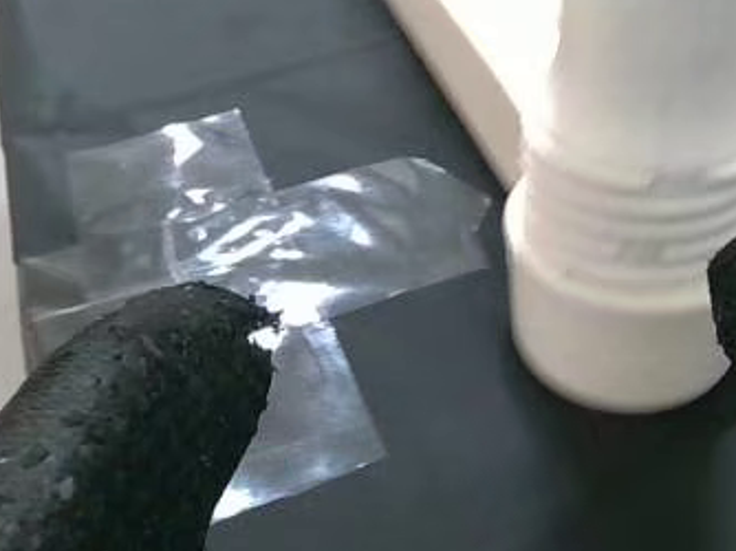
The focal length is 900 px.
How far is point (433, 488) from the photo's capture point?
179 millimetres

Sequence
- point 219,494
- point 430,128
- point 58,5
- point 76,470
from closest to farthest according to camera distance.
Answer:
point 76,470
point 219,494
point 430,128
point 58,5

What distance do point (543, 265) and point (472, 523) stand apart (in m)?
0.052

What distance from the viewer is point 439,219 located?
23.7 centimetres

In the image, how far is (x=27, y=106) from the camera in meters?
0.308

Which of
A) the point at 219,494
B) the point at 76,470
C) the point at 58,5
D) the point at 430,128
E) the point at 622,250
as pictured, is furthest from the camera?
the point at 58,5

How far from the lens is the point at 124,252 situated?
24.5 cm

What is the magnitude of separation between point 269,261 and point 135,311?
14.6cm

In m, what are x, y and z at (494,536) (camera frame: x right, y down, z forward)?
(0.024, 0.049, 0.170)

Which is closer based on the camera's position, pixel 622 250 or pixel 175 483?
pixel 175 483

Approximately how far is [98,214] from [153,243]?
0.080ft

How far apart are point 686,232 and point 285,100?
0.165 meters

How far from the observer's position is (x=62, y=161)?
0.280 meters

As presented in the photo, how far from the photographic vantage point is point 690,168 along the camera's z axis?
0.488 feet

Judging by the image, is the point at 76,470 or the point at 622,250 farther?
the point at 622,250

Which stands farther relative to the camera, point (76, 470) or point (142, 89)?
point (142, 89)

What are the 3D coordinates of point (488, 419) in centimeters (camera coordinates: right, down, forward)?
(2.6, 3.0, 18.8)

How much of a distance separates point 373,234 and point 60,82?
143 millimetres

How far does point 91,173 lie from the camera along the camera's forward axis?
0.273m

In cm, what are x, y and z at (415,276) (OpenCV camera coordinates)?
(1.2, 0.0, 22.2)

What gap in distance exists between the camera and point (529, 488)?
6.91 inches

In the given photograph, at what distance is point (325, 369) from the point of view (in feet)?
0.673
